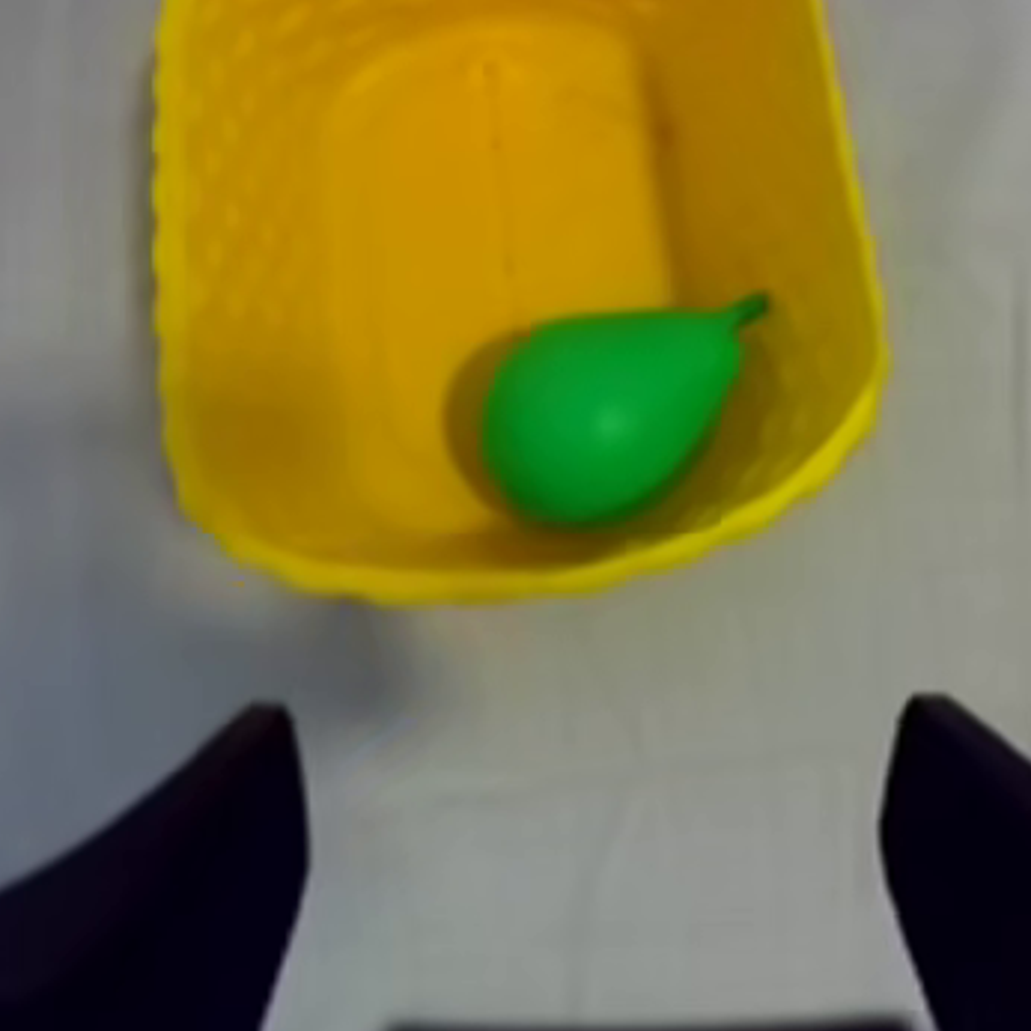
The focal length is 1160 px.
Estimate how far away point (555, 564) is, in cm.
28.8
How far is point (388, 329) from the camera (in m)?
0.400
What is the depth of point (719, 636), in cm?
39.8
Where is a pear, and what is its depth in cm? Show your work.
Pixel: (606, 412)
Edge pixels: (480, 433), (723, 407)
Span in the image = sqrt((723 - 480)**2 + (433 - 407)**2) = 244 px
Actual span ~ 7.4 cm
Depth = focal length * actual span / span in the image = 1160 * 7.4 / 244 = 35.2 cm
